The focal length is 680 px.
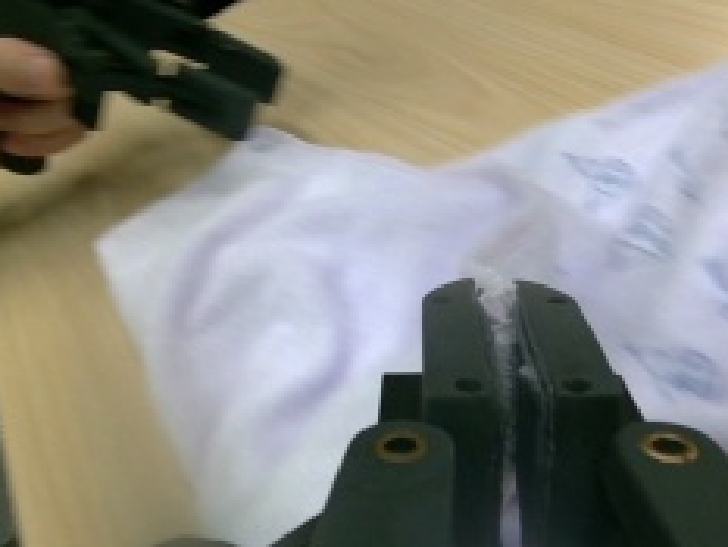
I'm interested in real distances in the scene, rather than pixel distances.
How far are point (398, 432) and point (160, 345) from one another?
0.730 ft

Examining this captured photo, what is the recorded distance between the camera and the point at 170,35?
35.0 cm

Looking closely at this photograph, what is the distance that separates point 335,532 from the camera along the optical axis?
0.059m

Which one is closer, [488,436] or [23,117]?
[488,436]

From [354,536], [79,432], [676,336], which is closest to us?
[354,536]

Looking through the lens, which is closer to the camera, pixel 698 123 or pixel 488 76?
pixel 698 123

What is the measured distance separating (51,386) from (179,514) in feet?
0.343

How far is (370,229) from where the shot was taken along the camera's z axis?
282 mm

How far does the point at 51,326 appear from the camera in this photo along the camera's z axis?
1.081ft

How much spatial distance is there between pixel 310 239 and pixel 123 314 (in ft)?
0.303

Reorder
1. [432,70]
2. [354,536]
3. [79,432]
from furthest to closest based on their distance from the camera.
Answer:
[432,70]
[79,432]
[354,536]

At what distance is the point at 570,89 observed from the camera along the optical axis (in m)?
0.323

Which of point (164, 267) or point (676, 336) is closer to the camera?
point (676, 336)

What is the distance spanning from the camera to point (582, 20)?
1.184ft

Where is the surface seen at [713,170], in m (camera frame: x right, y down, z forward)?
(0.128, -0.038, 0.237)

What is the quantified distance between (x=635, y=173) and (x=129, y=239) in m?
0.237

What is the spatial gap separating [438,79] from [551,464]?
0.320 meters

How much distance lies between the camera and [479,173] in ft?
0.945

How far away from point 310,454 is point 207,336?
0.259 ft

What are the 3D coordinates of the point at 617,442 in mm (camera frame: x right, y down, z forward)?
(27, 18, 70)

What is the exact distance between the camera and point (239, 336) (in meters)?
0.264

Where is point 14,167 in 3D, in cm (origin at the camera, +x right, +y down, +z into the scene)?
(-18.6, -5.7, 38.7)

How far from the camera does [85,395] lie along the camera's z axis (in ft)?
0.942
